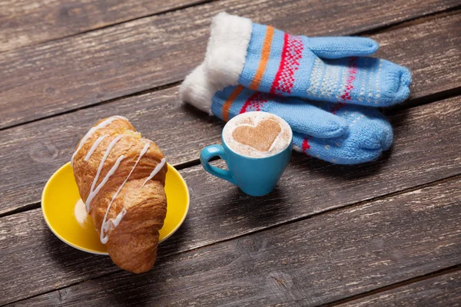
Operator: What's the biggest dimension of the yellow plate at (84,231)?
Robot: Maybe 14.2cm.
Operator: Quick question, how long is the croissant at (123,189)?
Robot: Around 14.4cm long.
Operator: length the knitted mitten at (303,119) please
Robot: Around 22.8cm, longest side.
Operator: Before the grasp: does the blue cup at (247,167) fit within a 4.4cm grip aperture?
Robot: No.
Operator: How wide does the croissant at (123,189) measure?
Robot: It's about 7.9cm across.
